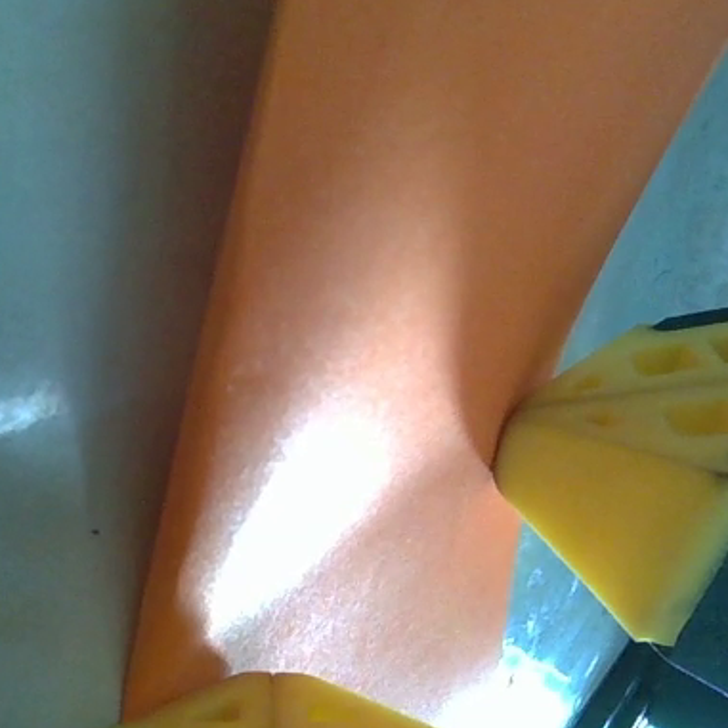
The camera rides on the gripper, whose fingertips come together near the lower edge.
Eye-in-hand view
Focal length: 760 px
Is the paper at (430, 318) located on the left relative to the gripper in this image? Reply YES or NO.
NO
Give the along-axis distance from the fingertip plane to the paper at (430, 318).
Approximately 0.020 meters.
